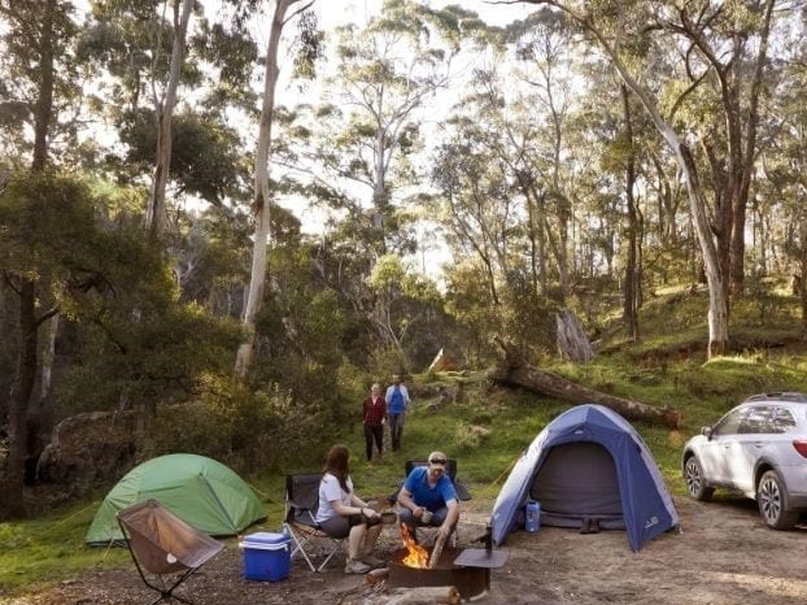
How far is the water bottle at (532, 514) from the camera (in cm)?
825.8
